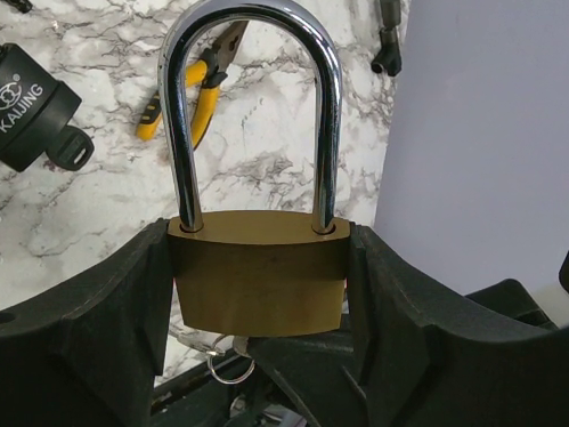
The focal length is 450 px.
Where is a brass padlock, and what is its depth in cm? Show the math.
Location: (258, 273)
Endpoints: (173, 167), (336, 159)
Apparent size = √((336 − 173)² + (167 − 159)²) = 163 px
Real size ≈ 4.5 cm
Depth = focal length × real size ÷ apparent size = 450 × 4.5 ÷ 163 = 12.4 cm
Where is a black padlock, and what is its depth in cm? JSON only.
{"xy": [11, 105], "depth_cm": 23.8}
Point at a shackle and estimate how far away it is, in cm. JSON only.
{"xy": [237, 5], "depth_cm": 9.9}
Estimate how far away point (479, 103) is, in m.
0.712
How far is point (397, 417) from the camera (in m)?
0.080
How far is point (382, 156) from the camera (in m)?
0.768
